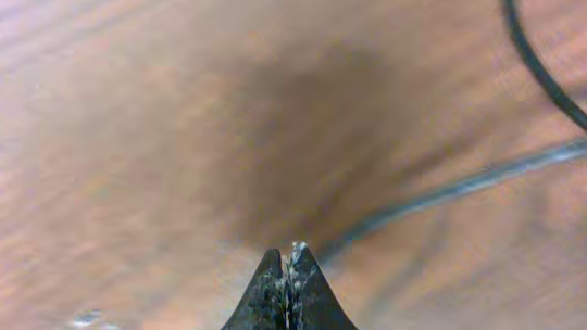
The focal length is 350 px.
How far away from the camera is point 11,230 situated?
0.577ft

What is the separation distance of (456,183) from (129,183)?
0.151 m

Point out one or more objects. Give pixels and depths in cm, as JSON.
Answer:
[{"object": "wood-grained bench", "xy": [98, 125], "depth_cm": 18.0}]

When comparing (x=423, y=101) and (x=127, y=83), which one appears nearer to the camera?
(x=423, y=101)

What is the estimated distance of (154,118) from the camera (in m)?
0.176

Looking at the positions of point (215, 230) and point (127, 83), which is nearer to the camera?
point (215, 230)

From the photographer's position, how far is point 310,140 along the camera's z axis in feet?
0.534

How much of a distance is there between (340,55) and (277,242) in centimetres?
9.2

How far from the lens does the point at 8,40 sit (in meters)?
0.199

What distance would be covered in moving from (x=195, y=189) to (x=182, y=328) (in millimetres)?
62

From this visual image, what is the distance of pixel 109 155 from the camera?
0.176 m

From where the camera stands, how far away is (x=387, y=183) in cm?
15.4

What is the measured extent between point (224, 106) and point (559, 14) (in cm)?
15.6

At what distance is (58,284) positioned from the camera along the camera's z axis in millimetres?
167

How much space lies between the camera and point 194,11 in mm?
184

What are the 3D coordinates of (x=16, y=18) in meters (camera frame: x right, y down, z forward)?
(-0.166, -0.088, 0.201)

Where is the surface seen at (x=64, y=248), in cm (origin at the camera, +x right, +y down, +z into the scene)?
(-11.3, 4.1, 17.0)
